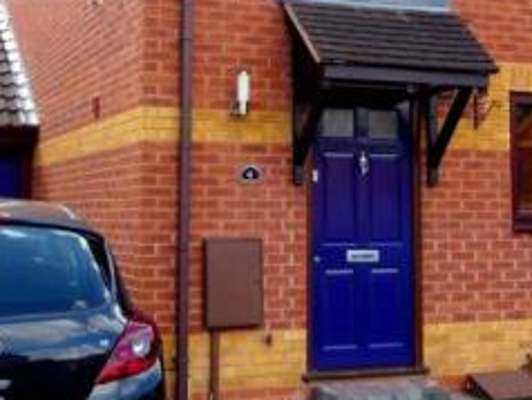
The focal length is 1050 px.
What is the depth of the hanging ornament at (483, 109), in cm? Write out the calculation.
Edges: (483, 89), (479, 128)
True span ≈ 29.7 cm
Span in the image = sqrt((483 - 479)^2 + (128 - 89)^2) = 39 px
Depth = focal length * true span / span in the image = 1050 * 29.7 / 39 = 799.6 cm
